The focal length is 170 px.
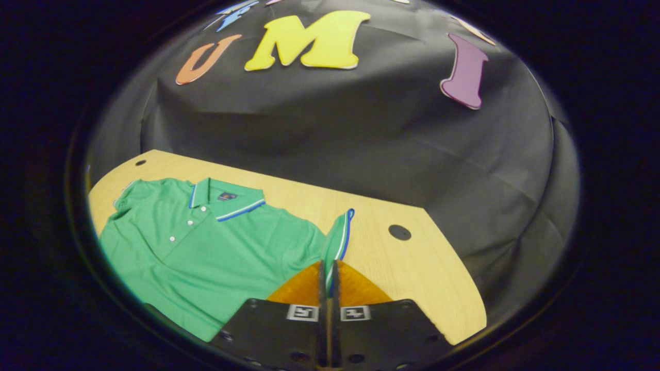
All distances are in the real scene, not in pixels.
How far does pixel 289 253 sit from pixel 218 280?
11.1 centimetres

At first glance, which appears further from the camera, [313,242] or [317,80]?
[317,80]

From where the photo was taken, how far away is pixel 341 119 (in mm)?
372

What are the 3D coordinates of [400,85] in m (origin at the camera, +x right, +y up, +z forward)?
(0.167, 0.287, 0.293)

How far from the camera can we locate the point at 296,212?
0.317 meters

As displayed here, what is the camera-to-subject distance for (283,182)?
1.389 ft

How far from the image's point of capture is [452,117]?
29.8 centimetres

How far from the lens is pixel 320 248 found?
23.6cm

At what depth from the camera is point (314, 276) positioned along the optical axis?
4.27 inches

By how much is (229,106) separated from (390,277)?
0.608m

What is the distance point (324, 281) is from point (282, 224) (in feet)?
0.590

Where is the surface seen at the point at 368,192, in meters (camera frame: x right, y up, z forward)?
(0.105, -0.009, 0.466)

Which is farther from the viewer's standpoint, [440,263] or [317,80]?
[317,80]

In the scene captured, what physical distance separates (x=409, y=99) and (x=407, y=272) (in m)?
0.420

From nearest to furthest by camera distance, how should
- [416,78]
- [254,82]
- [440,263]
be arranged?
1. [440,263]
2. [416,78]
3. [254,82]

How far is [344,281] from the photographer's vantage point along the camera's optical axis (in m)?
0.102

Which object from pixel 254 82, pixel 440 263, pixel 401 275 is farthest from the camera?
pixel 254 82

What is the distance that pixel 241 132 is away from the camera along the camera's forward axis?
1.332 ft

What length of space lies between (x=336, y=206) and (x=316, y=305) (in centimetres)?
30.0

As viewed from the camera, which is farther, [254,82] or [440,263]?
[254,82]

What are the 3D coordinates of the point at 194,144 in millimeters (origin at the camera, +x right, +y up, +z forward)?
(-512, 196, 430)

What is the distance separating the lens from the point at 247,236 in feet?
0.720
